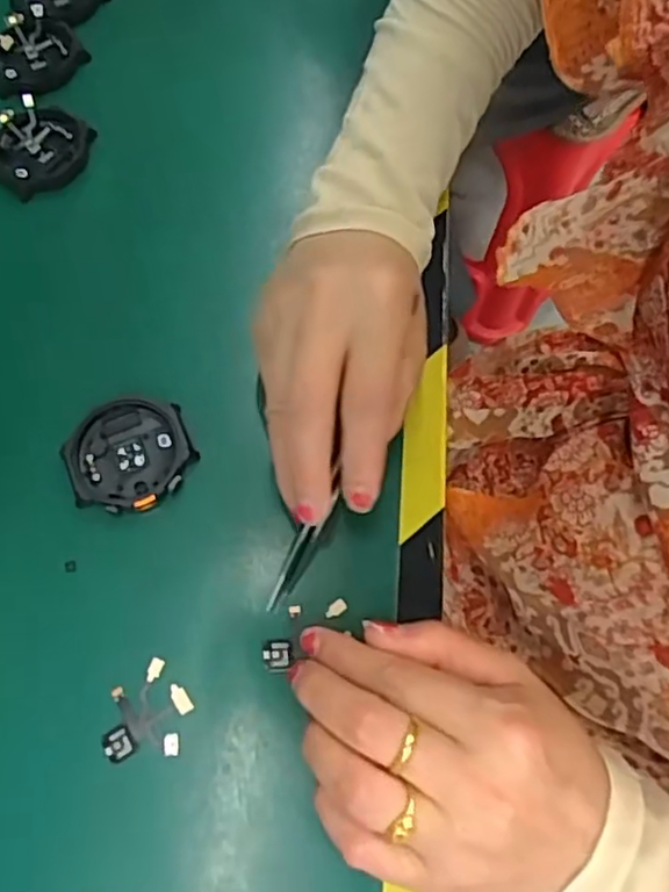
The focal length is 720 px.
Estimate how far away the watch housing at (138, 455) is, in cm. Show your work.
Edge pixels: (60, 455), (199, 455)
True span ≈ 6.0 cm
Span in the image = 199 - 60 = 139 px
Depth = focal length * true span / span in the image = 720 * 6.0 / 139 = 31.1 cm
